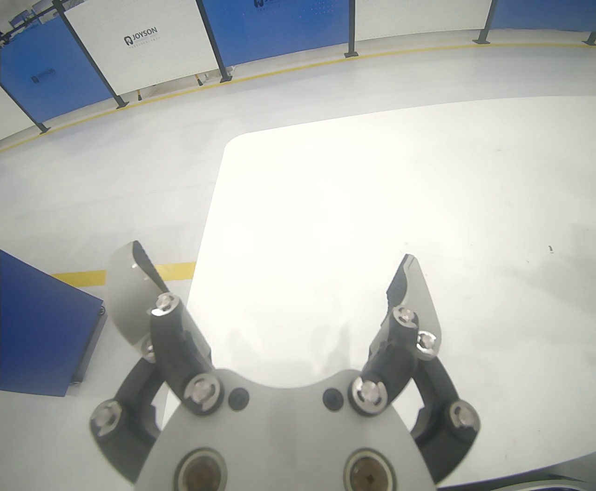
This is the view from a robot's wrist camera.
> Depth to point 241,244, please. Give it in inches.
Around 13.7in.
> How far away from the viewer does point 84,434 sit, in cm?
The depth is 86.7cm.
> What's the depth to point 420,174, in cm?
36.9cm.
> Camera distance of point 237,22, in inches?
86.1in or so.
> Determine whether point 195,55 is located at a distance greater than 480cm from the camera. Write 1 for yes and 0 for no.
0
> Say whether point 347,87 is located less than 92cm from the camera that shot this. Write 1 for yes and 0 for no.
0
